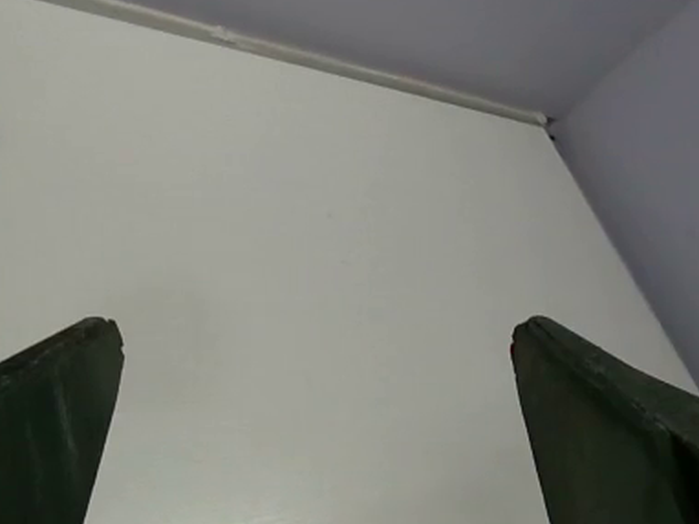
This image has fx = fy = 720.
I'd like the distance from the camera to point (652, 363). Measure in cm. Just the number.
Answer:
79.5
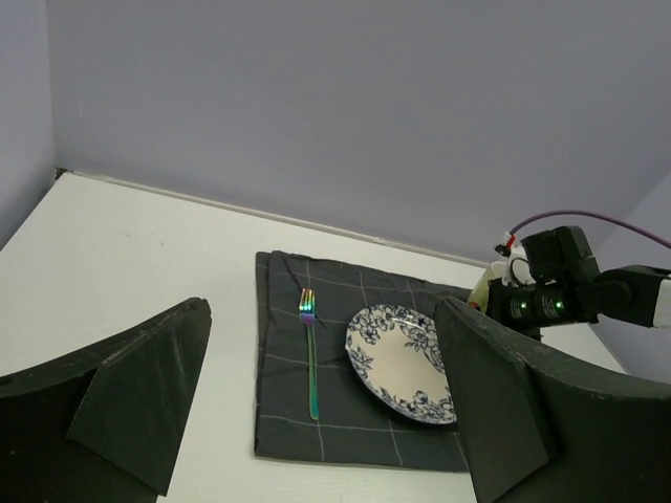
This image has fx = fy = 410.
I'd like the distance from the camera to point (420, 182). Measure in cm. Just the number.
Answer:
82.5
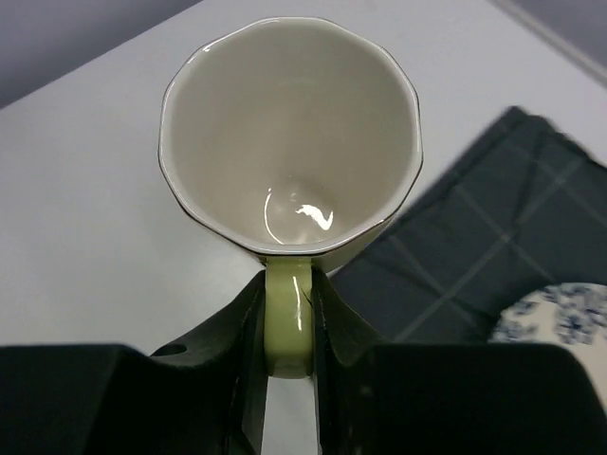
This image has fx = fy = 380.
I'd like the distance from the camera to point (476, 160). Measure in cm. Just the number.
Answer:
37.7
